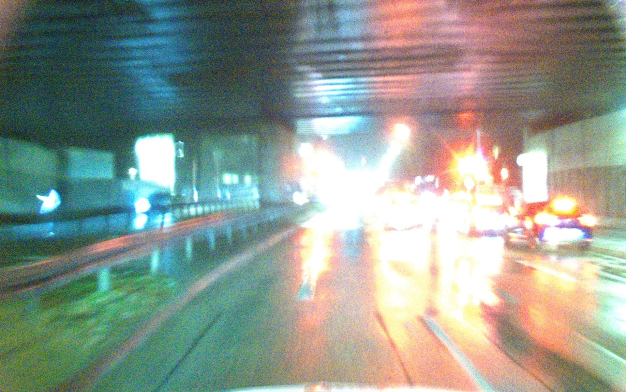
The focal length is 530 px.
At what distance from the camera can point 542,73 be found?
16533mm

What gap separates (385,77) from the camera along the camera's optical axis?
675 inches

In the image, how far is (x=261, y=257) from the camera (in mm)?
13030

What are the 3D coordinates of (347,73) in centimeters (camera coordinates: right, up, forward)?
(92, 353, 1637)

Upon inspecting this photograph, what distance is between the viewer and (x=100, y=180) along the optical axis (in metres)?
49.2

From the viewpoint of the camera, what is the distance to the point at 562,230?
47.7 ft

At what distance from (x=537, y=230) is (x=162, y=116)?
1821 centimetres

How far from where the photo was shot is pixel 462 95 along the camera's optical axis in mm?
20367

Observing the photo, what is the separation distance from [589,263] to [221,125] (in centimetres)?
2222

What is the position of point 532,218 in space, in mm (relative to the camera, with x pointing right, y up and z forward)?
(6285, -721, 15412)

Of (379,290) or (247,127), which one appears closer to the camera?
(379,290)

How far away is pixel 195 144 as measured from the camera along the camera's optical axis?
7767 centimetres

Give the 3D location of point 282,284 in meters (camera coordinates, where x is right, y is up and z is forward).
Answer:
(-0.60, -1.50, 9.02)

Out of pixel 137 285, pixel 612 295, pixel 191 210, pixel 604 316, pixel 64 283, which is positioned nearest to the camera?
pixel 64 283

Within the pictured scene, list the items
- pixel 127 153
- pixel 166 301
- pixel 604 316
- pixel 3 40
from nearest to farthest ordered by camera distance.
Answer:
1. pixel 3 40
2. pixel 166 301
3. pixel 604 316
4. pixel 127 153

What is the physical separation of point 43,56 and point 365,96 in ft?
36.7

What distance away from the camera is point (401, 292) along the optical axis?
8472 millimetres

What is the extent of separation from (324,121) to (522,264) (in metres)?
17.1

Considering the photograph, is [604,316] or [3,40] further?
[604,316]

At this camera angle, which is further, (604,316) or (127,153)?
(127,153)

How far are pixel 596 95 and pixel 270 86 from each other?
41.2ft

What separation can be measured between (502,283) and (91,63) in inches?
483

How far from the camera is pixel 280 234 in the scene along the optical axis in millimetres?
18511
